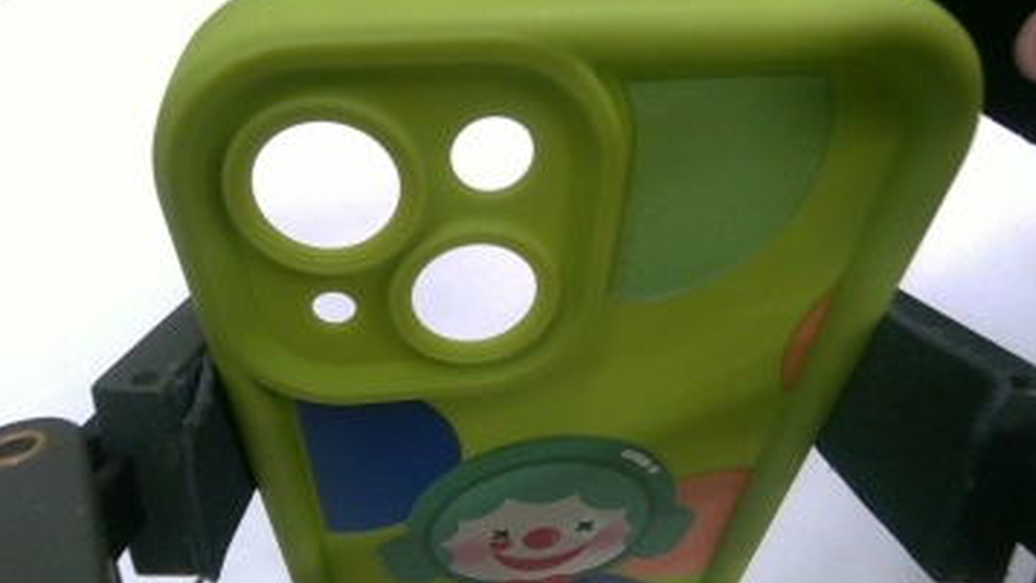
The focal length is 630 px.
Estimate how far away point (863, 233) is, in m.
0.061
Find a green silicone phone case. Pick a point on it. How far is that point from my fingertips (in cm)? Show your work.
Where the fingertips would meet: at (524, 329), depth ≈ 11.4 cm
Green silicone phone case: at (526, 468), depth ≈ 7.8 cm
Ahead = object depth - fingertip depth = 7.8 - 11.4 = -3.6 cm
Right of the fingertips ≈ -0.3 cm
Down from the fingertips ≈ 1.5 cm
Straight-line distance = √(ahead² + right² + down²) = √((-3.6)² + (-0.3)² + 1.5²) = 3.9 cm
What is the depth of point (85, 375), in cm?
19.6
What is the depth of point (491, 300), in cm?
24.1
